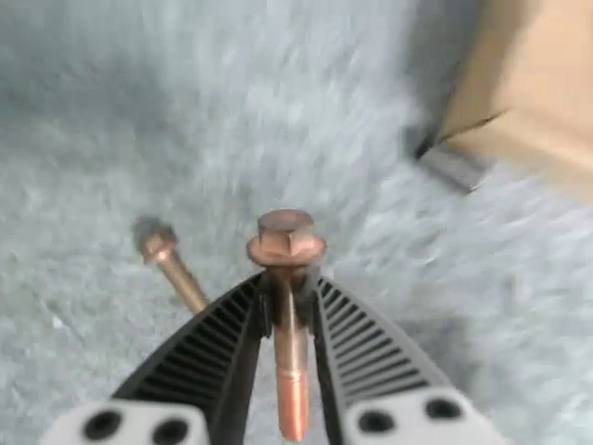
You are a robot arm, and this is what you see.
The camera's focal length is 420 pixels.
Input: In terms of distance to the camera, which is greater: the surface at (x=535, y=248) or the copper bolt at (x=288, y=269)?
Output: the surface at (x=535, y=248)
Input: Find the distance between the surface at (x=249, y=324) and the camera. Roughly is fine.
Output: approx. 4 inches
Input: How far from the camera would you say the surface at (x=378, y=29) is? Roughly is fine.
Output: approx. 8 inches
